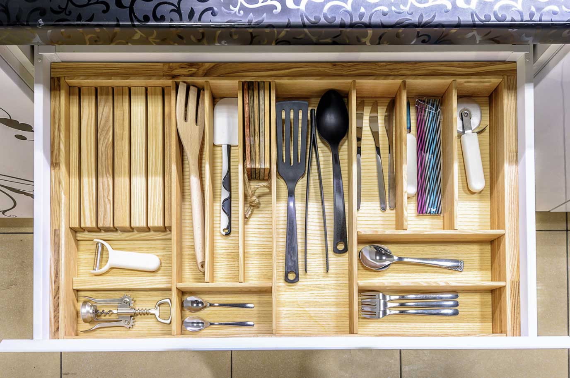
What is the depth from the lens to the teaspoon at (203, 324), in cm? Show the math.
Edges: (183, 320), (252, 326)
Real span parallel to the image plane ≈ 16.1 cm
Apparent span = sqrt((252 - 183)^2 + (326 - 320)^2) = 69 px
Focal length ≈ 420 px
Distance from the camera = focal length * real span / apparent span = 420 * 16.1 / 69 = 98.0 cm
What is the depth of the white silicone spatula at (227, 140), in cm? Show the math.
Edges: (226, 97), (226, 235)
Real span parallel to the image plane ≈ 32.6 cm
Apparent span = 235 - 97 = 138 px
Distance from the camera = focal length * real span / apparent span = 420 * 32.6 / 138 = 99.2 cm
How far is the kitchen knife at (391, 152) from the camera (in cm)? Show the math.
Edges: (388, 102), (390, 209)
Real span parallel to the image plane ≈ 25.8 cm
Apparent span = sqrt((390 - 388)^2 + (209 - 102)^2) = 107 px
Distance from the camera = focal length * real span / apparent span = 420 * 25.8 / 107 = 101.3 cm
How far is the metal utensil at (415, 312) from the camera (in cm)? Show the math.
Edges: (360, 314), (458, 311)
Real span parallel to the image plane ≈ 23.0 cm
Apparent span = sqrt((458 - 360)^2 + (314 - 311)^2) = 98 px
Distance from the camera = focal length * real span / apparent span = 420 * 23.0 / 98 = 98.6 cm
